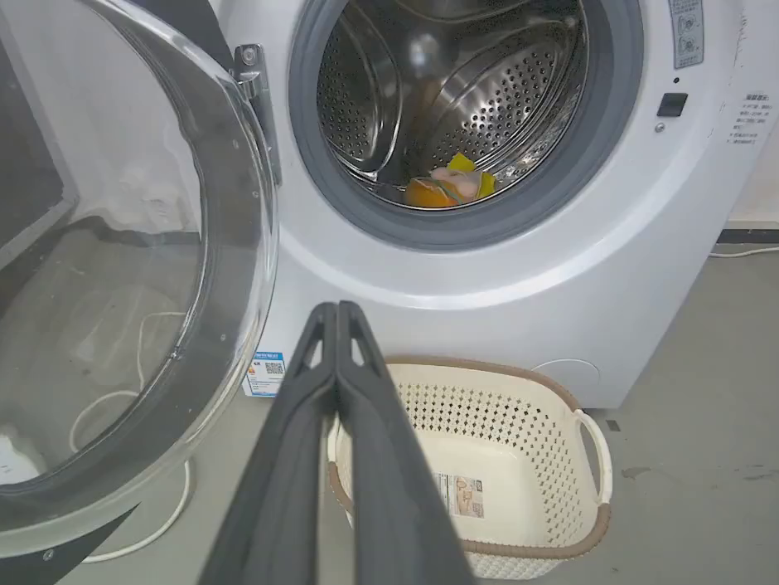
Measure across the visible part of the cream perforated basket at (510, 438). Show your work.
Physical size ≈ 24.9 cm
Edge pixels: (478, 362), (562, 560)
Apparent size = √((562 - 478)² + (560 - 362)²) = 215 px
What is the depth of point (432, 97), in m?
0.751
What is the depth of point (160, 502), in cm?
59.3
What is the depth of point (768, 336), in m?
0.771
